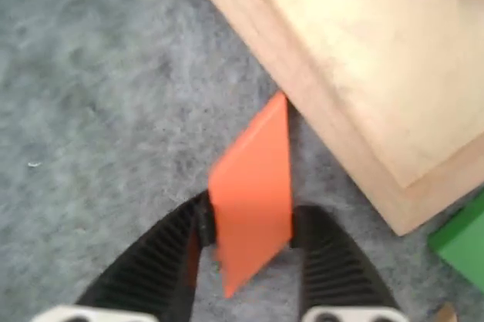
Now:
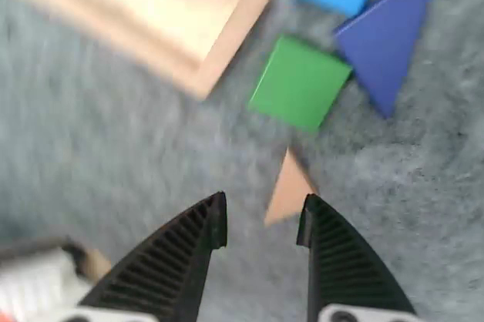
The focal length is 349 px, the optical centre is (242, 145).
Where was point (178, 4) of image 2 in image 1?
[410, 114]
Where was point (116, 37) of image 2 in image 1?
[325, 137]
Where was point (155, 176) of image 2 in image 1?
[262, 308]
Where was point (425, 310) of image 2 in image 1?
out of view
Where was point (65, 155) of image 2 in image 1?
hidden
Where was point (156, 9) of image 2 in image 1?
[379, 113]
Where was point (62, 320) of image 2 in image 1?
on the gripper
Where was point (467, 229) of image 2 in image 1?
out of view
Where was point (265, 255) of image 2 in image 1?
out of view
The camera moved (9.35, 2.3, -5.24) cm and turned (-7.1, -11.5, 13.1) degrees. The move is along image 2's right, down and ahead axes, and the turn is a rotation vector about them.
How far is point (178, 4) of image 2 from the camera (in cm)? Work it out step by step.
Match in image 1: (410, 114)
Lens distortion: small
Corrected for the turn = (410, 114) rotated by (7.1, 11.5, -13.1) degrees = (494, 10)
Disparity in x = 494 - 178 = 316 px
Pixels from centre = 494 - 242 = 252 px
Depth = (focal length * move right - pixels from centre * move ahead) / disparity = (349 * 9.35 - 252 * (-5.24)) / 316 = (3263.15 - (-1320.48)) / 316 = 4583.63 / 316 = 14.5 cm
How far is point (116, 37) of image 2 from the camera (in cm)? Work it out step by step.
Match in image 1: (325, 137)
Lens distortion: small
Corrected for the turn = (325, 137) rotated by (7.1, 11.5, -13.1) degrees = (395, 63)
Disparity in x = 395 - 116 = 279 px
Pixels from centre = 395 - 242 = 153 px
Depth = (focal length * move right - pixels from centre * move ahead) / disparity = (349 * 9.35 - 153 * (-5.24)) / 279 = (3263.15 - (-801.72)) / 279 = 4064.87 / 279 = 14.6 cm
